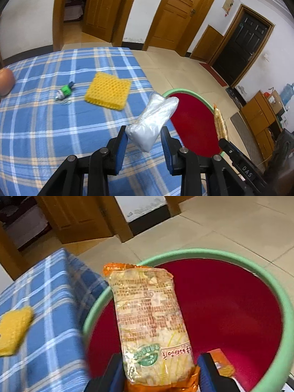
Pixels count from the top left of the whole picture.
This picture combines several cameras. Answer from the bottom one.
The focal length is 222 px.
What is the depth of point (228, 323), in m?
0.35
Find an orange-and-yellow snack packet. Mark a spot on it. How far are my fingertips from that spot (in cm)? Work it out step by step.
Where the fingertips would meet: at (162, 364), depth ≈ 12.9 cm
Orange-and-yellow snack packet: at (151, 330), depth ≈ 12.5 cm
Forward = object depth - fingertip depth = 12.5 - 12.9 = -0.4 cm
Right of the fingertips ≈ -0.6 cm
Down from the fingertips ≈ -2.1 cm
Straight-line distance = √(forward² + right² + down²) = √((-0.4)² + (-0.6)² + (-2.1)²) = 2.2 cm
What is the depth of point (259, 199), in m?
1.50
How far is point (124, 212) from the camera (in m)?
1.52
